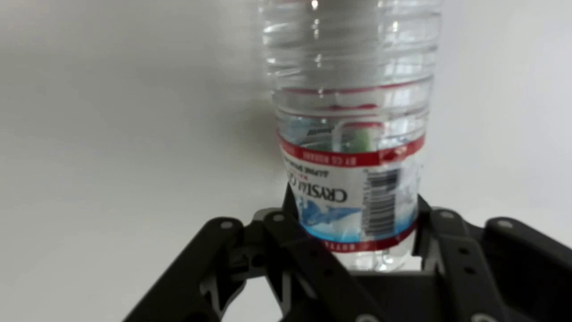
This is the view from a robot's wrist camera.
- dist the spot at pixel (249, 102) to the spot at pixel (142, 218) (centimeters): 10.3
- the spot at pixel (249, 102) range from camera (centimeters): 17.3
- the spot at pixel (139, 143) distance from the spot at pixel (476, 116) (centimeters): 18.6
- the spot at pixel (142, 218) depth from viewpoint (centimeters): 20.6
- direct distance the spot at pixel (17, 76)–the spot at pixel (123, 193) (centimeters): 8.0
